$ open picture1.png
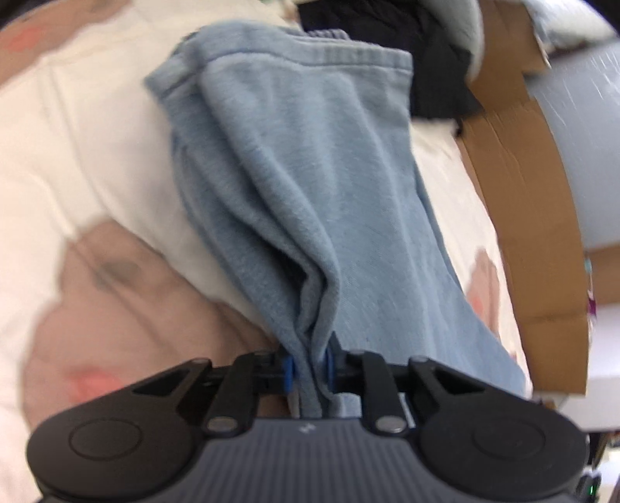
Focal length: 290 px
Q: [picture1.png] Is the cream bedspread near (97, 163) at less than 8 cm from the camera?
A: No
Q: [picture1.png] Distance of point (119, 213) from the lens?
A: 13.9 cm
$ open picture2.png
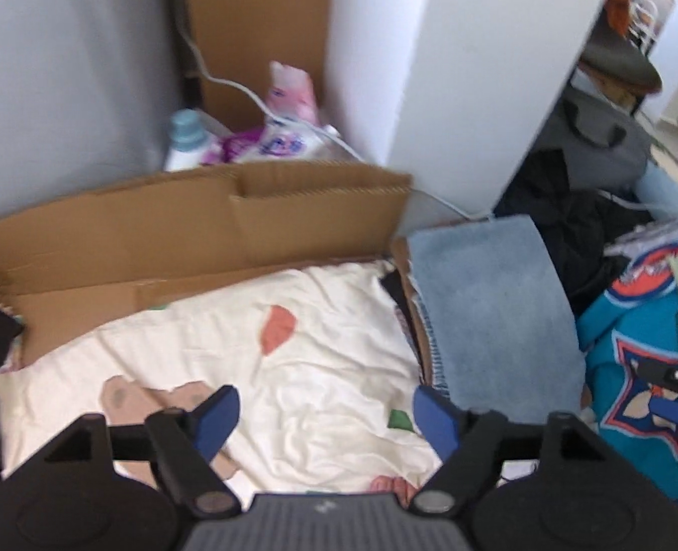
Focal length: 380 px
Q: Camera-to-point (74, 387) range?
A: 43.2 cm
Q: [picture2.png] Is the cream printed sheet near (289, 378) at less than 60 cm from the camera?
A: Yes
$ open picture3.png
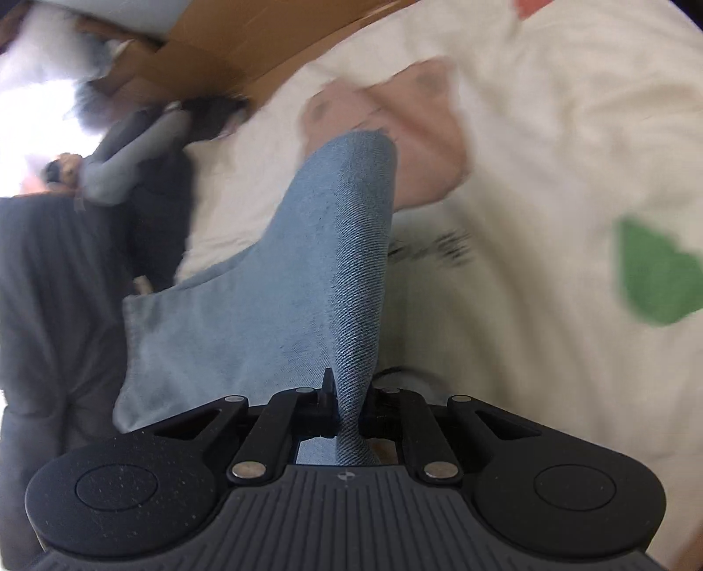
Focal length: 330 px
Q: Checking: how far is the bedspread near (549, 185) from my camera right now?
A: 16.7 cm
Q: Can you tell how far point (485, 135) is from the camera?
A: 20.3 cm
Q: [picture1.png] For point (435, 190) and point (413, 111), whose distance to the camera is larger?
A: Point (435, 190)
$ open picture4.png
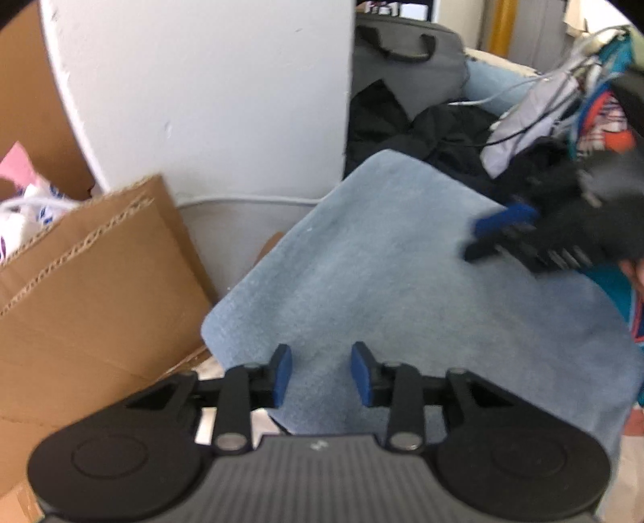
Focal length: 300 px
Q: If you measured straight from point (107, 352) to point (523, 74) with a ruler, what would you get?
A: 102.1 cm
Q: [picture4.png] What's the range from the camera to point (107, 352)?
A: 18.0 cm
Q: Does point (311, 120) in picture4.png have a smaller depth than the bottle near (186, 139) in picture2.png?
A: Yes
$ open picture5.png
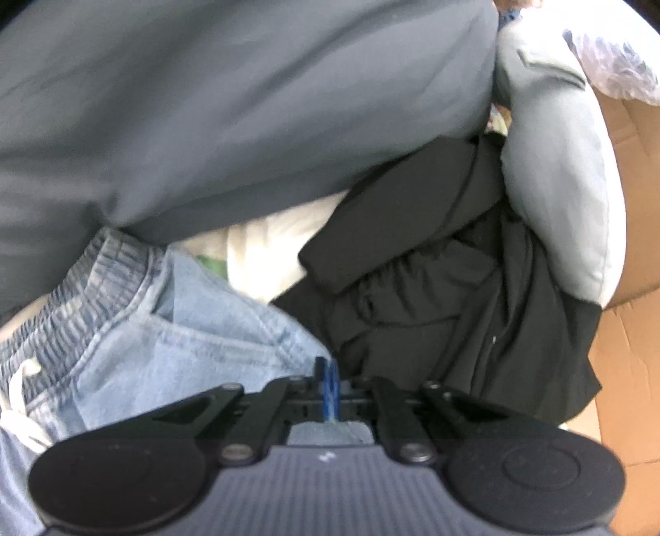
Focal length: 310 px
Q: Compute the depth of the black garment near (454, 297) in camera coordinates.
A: 18.2 cm
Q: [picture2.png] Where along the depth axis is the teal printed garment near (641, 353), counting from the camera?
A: 35.7 cm
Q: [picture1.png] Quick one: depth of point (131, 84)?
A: 14.5 cm
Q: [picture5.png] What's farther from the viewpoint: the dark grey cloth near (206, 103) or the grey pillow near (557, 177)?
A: The grey pillow
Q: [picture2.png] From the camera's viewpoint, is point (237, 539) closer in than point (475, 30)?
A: Yes
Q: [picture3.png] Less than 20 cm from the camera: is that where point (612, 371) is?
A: Yes
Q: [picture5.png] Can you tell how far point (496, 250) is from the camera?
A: 18.8 cm
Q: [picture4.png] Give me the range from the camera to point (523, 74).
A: 52.0 cm
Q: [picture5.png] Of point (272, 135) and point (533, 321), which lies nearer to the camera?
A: Point (272, 135)
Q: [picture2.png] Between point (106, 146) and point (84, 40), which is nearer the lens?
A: Point (84, 40)
